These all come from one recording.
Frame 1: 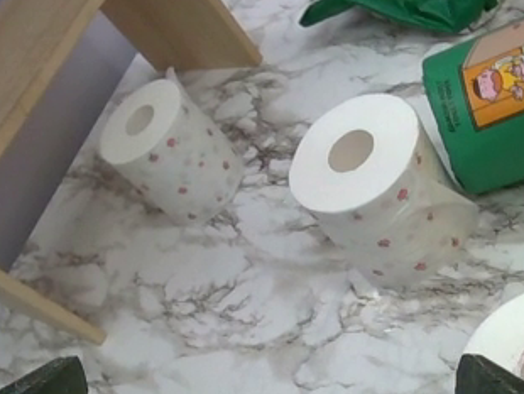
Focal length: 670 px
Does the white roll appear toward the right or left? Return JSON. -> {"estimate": "left"}
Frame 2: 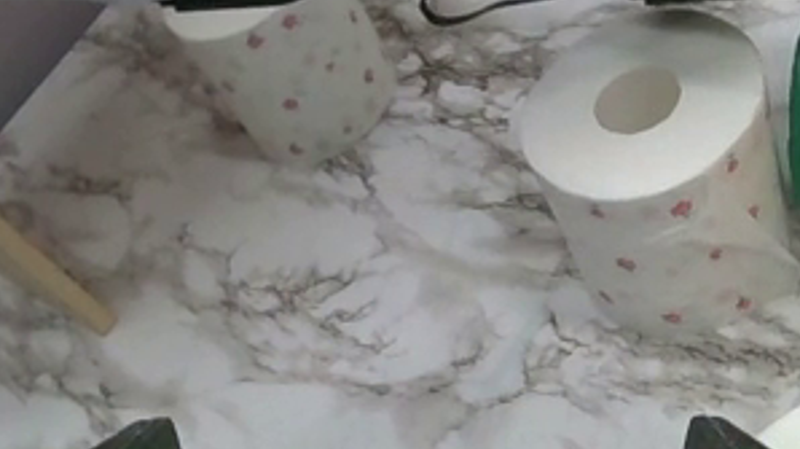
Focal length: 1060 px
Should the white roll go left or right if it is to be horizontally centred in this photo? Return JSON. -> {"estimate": "left"}
